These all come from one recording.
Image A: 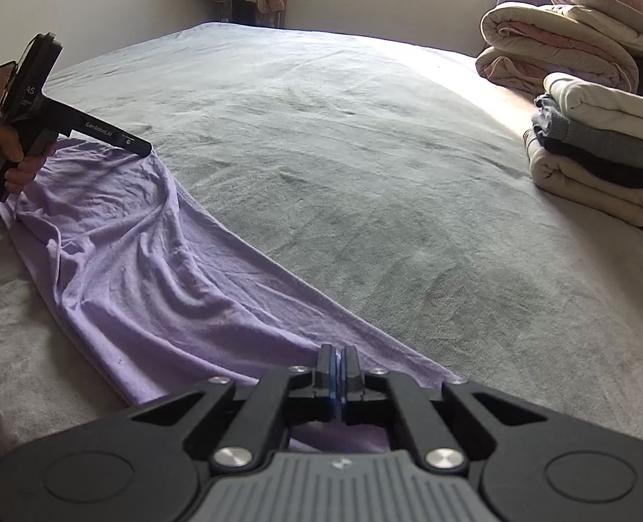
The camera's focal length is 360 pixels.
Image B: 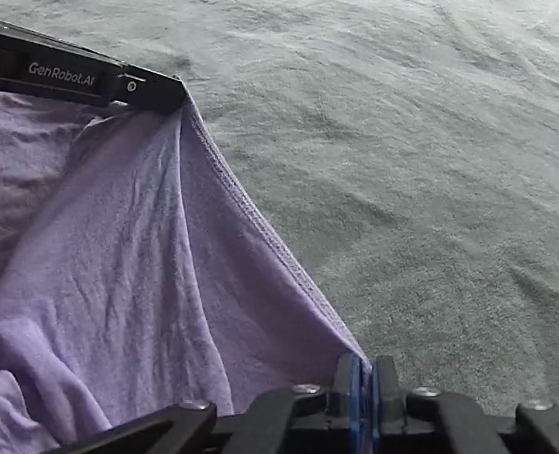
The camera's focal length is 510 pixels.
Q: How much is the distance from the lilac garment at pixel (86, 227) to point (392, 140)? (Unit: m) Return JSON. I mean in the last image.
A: {"value_m": 0.173}
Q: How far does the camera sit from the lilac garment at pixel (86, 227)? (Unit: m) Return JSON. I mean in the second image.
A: {"value_m": 0.200}
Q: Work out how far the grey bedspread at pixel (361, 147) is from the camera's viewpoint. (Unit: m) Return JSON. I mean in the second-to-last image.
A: {"value_m": 0.407}
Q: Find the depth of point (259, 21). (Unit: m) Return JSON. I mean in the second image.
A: {"value_m": 0.405}
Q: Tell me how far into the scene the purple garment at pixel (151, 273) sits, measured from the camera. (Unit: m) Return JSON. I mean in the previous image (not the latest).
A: {"value_m": 0.231}
